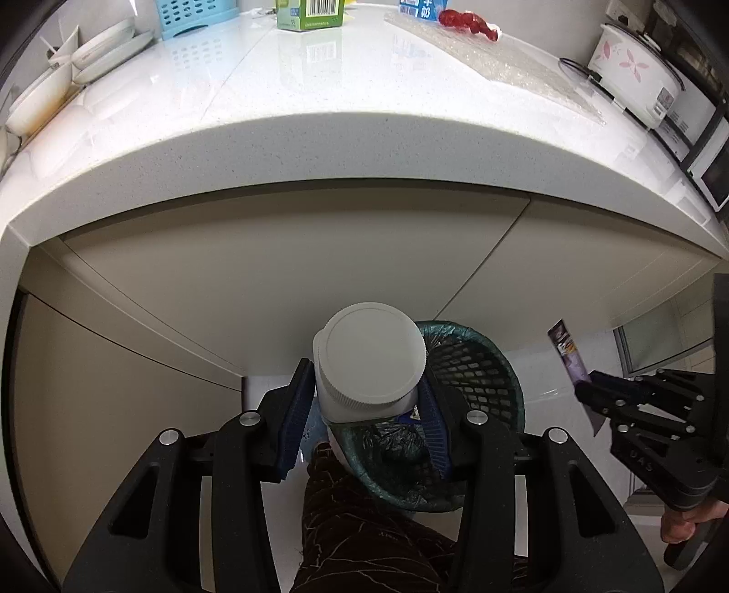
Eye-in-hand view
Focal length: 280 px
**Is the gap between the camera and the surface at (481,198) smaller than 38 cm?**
Yes

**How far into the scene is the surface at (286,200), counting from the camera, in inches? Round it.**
It's 6 in away.

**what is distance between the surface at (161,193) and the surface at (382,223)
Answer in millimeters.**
That's roughly 143 mm.

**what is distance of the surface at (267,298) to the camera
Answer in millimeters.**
It's 283 mm away.

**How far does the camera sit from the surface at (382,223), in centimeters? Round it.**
Approximately 19 cm.

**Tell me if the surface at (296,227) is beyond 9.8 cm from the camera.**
Yes

